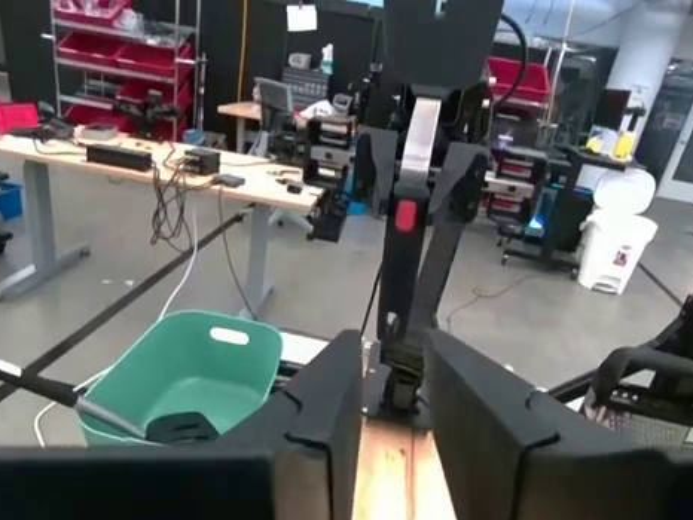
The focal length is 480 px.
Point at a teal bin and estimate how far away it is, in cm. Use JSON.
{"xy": [200, 364], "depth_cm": 75.9}
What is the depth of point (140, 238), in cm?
331.0
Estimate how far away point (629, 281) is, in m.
3.994
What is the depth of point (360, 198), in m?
0.370
